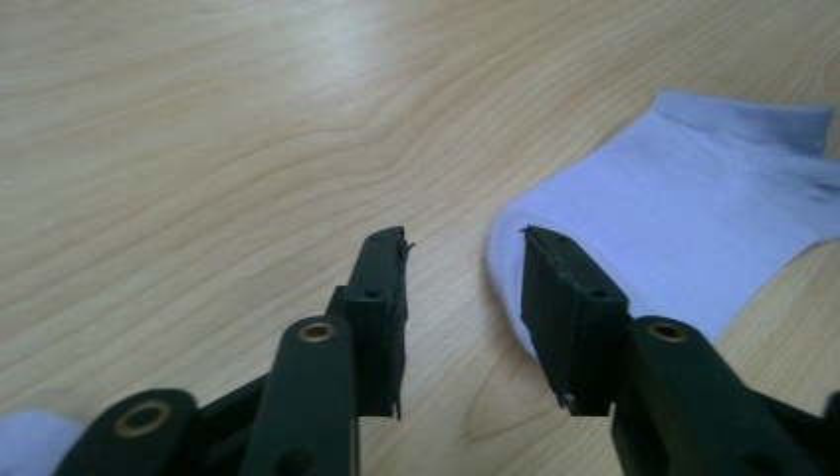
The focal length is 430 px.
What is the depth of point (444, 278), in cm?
15.1
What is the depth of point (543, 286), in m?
0.091
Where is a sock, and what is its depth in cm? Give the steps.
Pixel: (696, 203)
Endpoints: (612, 139), (738, 312)
Size in pixels = √((738 − 612)² + (312 − 139)²) = 214 px
Physical size ≈ 8.6 cm
Distance from the camera = focal length × physical size / size in pixels = 430 × 8.6 / 214 = 17.3 cm
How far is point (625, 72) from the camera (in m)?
0.221
